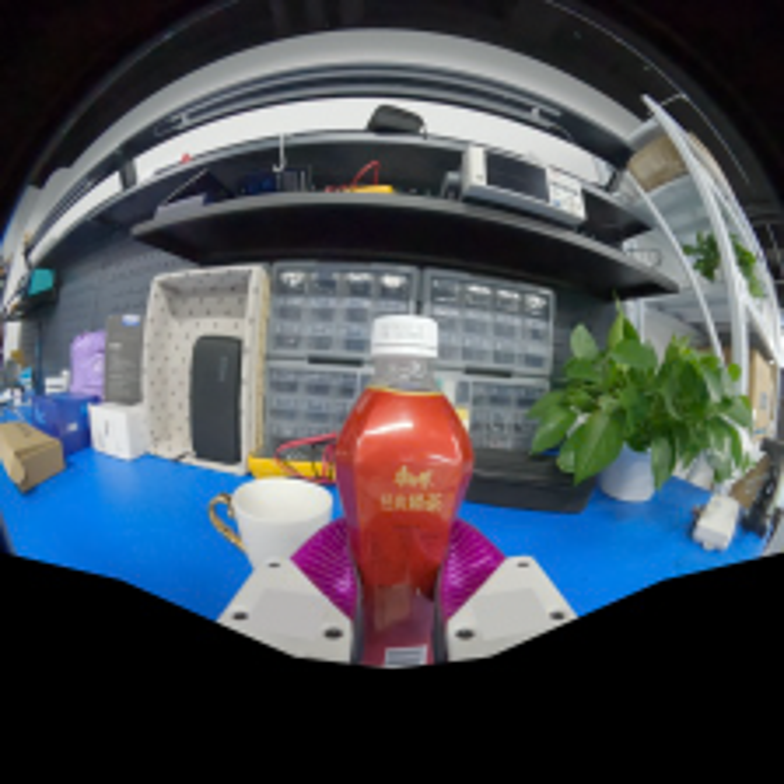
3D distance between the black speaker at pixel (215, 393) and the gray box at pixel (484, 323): 50.1 cm
